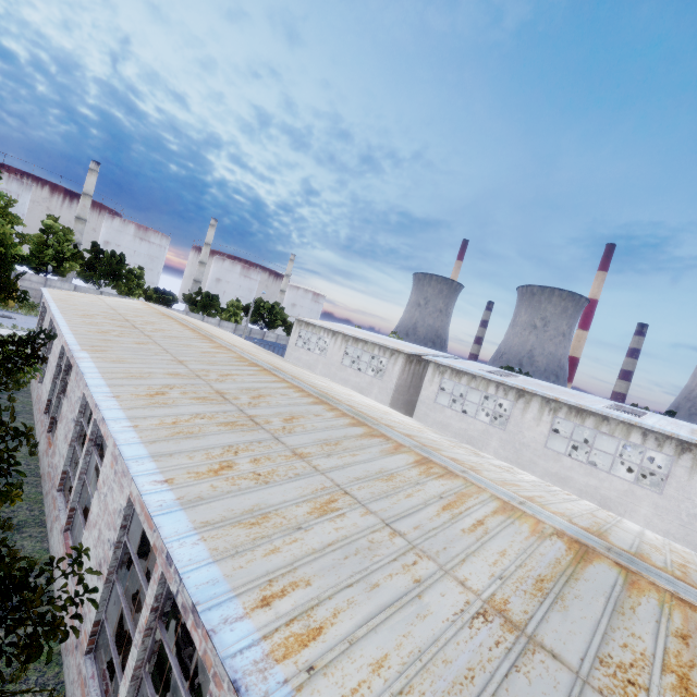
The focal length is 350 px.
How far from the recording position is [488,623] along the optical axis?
4.21 metres

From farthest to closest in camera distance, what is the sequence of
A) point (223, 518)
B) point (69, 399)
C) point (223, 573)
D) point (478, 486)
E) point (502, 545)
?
point (69, 399), point (478, 486), point (502, 545), point (223, 518), point (223, 573)

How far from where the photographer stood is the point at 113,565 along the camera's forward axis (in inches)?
251

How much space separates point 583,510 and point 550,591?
604 cm

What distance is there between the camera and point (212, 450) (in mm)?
6910

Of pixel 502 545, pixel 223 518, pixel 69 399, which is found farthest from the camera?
pixel 69 399

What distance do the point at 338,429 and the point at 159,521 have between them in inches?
206

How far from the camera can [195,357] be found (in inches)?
544

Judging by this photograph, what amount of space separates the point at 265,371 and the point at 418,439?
6621mm

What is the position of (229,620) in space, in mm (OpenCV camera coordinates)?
(-1221, 2782, 3568)

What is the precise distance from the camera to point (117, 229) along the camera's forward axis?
73438mm

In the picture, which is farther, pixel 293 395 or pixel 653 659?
pixel 293 395

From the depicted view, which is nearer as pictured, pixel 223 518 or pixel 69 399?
pixel 223 518

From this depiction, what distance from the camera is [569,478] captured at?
800 inches

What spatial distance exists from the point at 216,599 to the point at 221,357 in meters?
11.9

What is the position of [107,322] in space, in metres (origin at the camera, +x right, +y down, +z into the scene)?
(-11.65, -1.24, 16.83)

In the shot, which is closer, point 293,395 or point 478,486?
point 478,486

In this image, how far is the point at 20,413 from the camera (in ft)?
54.3

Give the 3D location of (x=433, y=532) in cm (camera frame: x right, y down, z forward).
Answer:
(142, 305, 579)

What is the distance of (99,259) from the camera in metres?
51.0

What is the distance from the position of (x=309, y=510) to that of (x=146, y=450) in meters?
3.26

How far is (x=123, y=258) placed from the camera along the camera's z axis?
51.2 m

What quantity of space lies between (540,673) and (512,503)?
391cm
